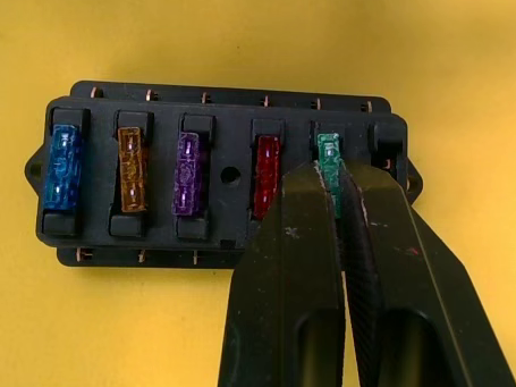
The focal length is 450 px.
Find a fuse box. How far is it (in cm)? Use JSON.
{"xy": [160, 176], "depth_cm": 11.1}
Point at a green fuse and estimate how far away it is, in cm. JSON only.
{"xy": [329, 142], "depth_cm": 10.7}
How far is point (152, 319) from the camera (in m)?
0.130
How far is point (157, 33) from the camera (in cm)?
14.1
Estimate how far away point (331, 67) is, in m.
0.146
